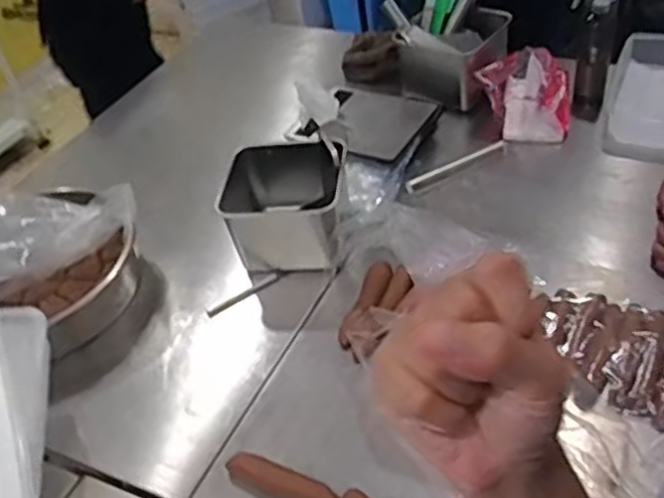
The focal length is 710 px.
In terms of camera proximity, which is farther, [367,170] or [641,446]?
[367,170]

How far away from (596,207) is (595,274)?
0.16 meters

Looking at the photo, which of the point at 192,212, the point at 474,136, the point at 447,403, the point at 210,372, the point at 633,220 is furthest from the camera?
the point at 474,136

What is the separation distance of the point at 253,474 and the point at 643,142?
82.6 cm

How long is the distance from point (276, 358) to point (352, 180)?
1.125 ft

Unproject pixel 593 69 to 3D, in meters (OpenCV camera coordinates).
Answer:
(0.474, -0.326, 1.257)

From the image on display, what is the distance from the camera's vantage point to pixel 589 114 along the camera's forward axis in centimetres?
131.4

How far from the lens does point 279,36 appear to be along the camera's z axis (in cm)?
175.3

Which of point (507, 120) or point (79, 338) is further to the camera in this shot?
point (507, 120)

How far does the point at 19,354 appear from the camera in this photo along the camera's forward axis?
0.87 m

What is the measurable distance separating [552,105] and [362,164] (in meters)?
0.35

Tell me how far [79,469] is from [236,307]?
296mm

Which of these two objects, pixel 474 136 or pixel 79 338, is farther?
pixel 474 136

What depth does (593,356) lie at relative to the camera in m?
0.87

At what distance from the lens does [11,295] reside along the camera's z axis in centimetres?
106.7

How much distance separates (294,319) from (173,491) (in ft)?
0.92

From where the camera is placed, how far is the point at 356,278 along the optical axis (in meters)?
1.06

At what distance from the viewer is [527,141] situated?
119.3cm

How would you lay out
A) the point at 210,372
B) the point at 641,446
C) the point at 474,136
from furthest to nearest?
the point at 474,136 → the point at 210,372 → the point at 641,446

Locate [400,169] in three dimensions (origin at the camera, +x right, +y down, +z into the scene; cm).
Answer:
(11.2, -13.1, 116.3)

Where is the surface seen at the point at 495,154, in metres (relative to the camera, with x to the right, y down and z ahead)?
(0.283, -0.164, 1.213)

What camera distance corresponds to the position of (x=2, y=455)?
0.76 metres

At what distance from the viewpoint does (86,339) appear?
3.545 ft
